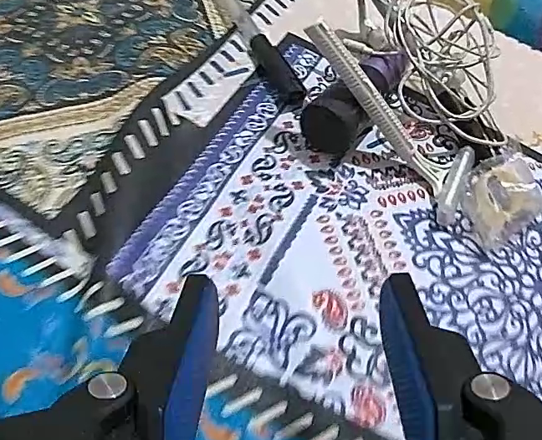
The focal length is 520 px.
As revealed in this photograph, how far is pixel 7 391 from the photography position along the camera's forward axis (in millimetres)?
162

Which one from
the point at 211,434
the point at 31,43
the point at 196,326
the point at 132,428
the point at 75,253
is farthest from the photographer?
the point at 31,43

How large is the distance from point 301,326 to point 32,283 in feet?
0.346

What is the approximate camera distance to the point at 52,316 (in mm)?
180

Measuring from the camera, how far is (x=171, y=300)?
0.191m

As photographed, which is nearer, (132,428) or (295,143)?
(132,428)

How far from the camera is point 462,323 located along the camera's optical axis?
19.7cm

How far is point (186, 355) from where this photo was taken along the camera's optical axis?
9.6 centimetres

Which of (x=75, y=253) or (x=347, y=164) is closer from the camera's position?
(x=75, y=253)

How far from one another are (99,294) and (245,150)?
0.302 feet

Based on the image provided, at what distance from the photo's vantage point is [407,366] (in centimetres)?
9.2

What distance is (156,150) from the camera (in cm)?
22.5

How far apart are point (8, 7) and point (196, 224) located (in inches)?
7.95

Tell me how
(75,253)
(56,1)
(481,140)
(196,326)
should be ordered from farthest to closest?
1. (56,1)
2. (481,140)
3. (75,253)
4. (196,326)

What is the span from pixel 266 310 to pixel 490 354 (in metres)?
0.092

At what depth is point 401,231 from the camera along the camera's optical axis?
0.217m

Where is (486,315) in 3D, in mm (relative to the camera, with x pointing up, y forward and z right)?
(-42, 199, 89)

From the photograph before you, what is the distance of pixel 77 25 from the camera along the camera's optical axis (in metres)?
0.269

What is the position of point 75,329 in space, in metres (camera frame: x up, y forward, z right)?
(-0.042, 0.178, -0.072)

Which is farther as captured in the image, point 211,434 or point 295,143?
point 295,143

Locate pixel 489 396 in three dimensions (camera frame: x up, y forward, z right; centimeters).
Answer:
(-3.0, 7.5, 3.5)

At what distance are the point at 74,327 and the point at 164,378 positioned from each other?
10.7cm

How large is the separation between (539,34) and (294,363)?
32.1cm
